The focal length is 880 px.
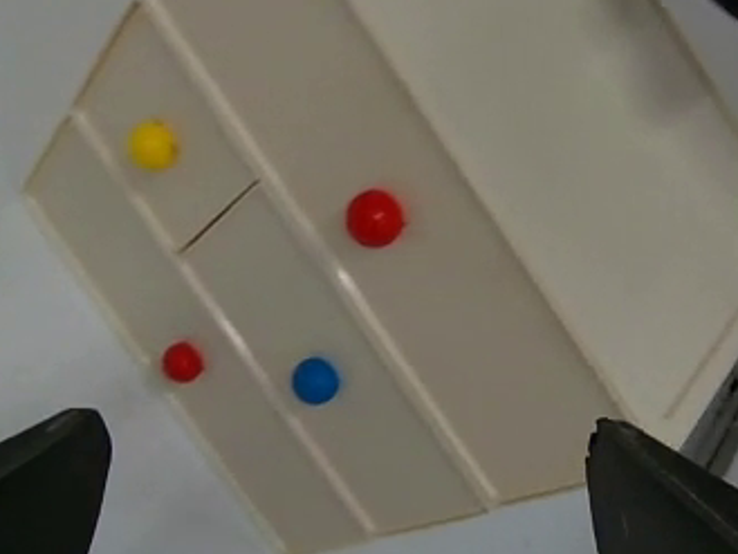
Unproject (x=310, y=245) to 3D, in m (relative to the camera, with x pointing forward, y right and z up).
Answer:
(0.321, -0.021, 0.011)

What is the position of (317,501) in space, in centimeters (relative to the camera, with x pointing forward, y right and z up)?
(40.0, -2.4, -10.3)

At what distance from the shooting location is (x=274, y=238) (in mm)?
335

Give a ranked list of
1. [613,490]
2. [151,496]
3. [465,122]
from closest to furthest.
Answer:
[613,490], [465,122], [151,496]

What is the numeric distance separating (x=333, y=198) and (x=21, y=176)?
210mm

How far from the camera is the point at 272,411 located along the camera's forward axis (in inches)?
15.32

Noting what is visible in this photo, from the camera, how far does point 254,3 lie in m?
0.290

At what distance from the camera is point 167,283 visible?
39.5 centimetres

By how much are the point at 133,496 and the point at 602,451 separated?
0.319 meters

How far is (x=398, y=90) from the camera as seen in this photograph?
0.887 feet

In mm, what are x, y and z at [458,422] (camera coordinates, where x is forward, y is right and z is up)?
(319, 33, -53)

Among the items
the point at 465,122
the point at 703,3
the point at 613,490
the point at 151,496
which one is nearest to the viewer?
the point at 613,490

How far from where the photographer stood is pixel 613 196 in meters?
0.310

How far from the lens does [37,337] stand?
16.31 inches

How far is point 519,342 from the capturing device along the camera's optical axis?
28.5 centimetres

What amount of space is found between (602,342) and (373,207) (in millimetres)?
85

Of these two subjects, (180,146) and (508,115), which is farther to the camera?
(180,146)

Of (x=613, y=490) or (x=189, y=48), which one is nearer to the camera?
(x=613, y=490)

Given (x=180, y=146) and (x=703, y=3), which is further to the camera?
(x=703, y=3)

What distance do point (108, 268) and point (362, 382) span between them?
14.9 centimetres

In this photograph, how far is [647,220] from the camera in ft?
1.039

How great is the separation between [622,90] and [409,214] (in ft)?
0.356

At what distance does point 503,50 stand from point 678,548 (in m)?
0.228
